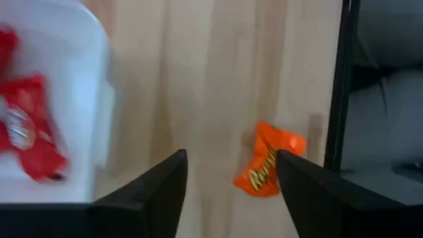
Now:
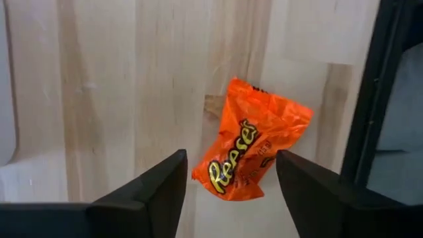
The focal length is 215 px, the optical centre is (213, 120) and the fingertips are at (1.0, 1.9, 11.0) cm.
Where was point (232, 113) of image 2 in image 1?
[262, 142]
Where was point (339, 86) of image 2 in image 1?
[317, 127]
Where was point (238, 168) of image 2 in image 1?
[269, 174]
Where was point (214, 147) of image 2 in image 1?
[251, 163]
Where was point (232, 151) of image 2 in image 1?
[264, 164]
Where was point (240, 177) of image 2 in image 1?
[269, 180]
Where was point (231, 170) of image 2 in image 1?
[265, 175]
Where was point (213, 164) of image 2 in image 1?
[252, 173]
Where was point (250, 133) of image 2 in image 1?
[274, 153]
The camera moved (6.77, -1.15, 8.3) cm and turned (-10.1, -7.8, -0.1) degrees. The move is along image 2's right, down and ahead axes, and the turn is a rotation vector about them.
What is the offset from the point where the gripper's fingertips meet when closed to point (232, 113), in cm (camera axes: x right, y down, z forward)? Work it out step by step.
In image 1: (262, 142)
Lens distortion: small
Without the rotation = (262, 142) rotated by (10.1, 7.8, 0.1) degrees = (294, 104)
Disparity in x = 294 − 232 = 62 px
Pixels from centre = 294 − 213 = 81 px
Depth = (focal length × move right − pixels from centre × move ahead) ÷ disparity = (215 × 6.77 − 81 × 8.3) ÷ 62 = (1455.55 − 672.3) ÷ 62 = 783.25 ÷ 62 = 12.6 cm
Right of the camera = (x − centre x) × depth ÷ focal length = (232 − 213) × 12.6 ÷ 215 = 1.1 cm
Down from the camera = (y − centre y) × depth ÷ focal length = (113 − 120) × 12.6 ÷ 215 = -0.4 cm
Offset = (right, down, depth) − fingertips = (1.1, -0.4, 12.6) − (1.0, 1.9, 11.0) = (0.1, -2.3, 1.6) cm
Between the fingers? no
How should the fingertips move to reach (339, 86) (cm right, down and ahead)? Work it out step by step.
In image 1: (317, 127)
Lens distortion: small
Without the rotation = (317, 127) rotated by (10.1, 7.8, 0.1) degrees = (357, 88)
Disparity in x = 357 − 339 = 18 px
Pixels from centre = 357 − 213 = 144 px
Depth = (focal length × move right − pixels from centre × move ahead) ÷ disparity = (215 × 6.77 − 144 × 8.3) ÷ 18 = (1455.55 − 1195.2) ÷ 18 = 260.35 ÷ 18 = 14.5 cm
Right of the camera = (x − centre x) × depth ÷ focal length = (339 − 213) × 14.5 ÷ 215 = 8.5 cm
Down from the camera = (y − centre y) × depth ÷ focal length = (86 − 120) × 14.5 ÷ 215 = -2.3 cm
Offset = (right, down, depth) − fingertips = (8.5, -2.3, 14.5) − (1.0, 1.9, 11.0) = (7.5, -4.2, 3.5) cm
Between the fingers? no
